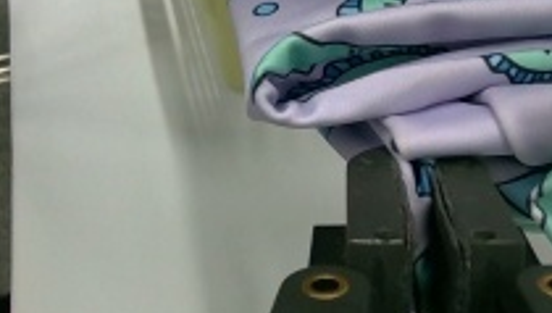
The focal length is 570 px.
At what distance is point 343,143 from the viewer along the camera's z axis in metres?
0.117

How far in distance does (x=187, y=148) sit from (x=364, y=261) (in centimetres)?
22.1

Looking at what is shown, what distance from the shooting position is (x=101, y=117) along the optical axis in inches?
12.19

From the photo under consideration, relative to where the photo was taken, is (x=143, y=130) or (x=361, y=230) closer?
(x=361, y=230)

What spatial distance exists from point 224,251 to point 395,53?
159mm

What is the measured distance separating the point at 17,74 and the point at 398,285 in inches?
11.97

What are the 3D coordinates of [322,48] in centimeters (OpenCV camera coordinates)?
(0.9, -2.1, 11.0)

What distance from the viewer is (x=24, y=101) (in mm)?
320

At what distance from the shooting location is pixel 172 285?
24.6 centimetres

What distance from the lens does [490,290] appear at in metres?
0.074

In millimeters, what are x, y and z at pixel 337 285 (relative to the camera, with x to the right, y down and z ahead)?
(8, 16, 72)

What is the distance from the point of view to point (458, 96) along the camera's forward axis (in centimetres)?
10.7

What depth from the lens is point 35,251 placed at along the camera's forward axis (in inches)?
10.36

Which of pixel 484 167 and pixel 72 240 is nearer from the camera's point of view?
pixel 484 167

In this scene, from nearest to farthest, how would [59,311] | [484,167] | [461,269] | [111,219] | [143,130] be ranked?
1. [461,269]
2. [484,167]
3. [59,311]
4. [111,219]
5. [143,130]

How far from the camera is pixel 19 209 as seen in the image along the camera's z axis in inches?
10.92

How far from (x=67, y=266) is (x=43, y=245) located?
0.055 feet

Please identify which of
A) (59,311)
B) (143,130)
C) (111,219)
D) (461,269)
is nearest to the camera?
(461,269)

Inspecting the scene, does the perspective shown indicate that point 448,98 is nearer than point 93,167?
Yes

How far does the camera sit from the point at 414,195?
0.095 meters

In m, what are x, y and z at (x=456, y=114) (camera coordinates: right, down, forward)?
(0.034, -0.008, 0.104)

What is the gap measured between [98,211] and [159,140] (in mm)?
46

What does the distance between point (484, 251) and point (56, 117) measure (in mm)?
277
